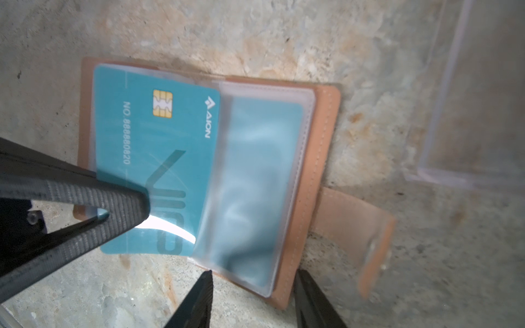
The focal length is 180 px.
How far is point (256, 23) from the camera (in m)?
0.10
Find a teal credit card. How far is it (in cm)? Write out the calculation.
Location: (155, 116)
Edge pixels: (151, 253), (157, 77)
Apparent size = sqrt((157 - 151)^2 + (253 - 77)^2) = 176 px
Physical size ≈ 8.9 cm
Distance from the camera = focal length * physical size / apparent size = 180 * 8.9 / 176 = 9.1 cm
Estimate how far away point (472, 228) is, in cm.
7.5
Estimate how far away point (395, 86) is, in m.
0.08
